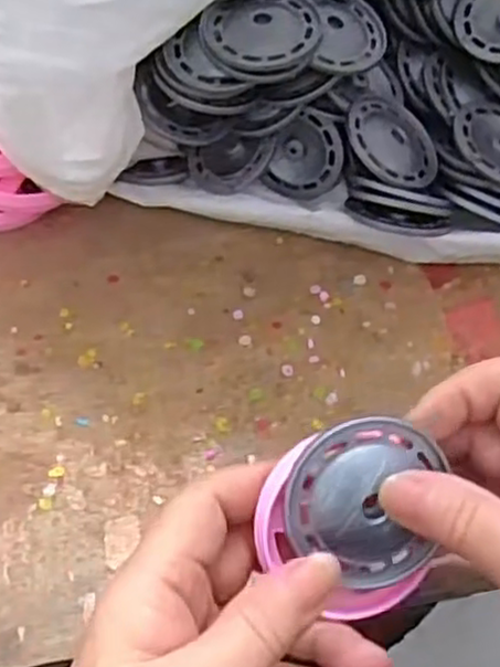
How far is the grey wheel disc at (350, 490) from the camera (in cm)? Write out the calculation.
Edge pixels: (364, 417), (364, 591)
Real span ≈ 5.8 cm
Apparent span = 591 - 417 = 174 px
Focal length ≈ 780 px
Distance = focal length * real span / apparent span = 780 * 5.8 / 174 = 26.0 cm
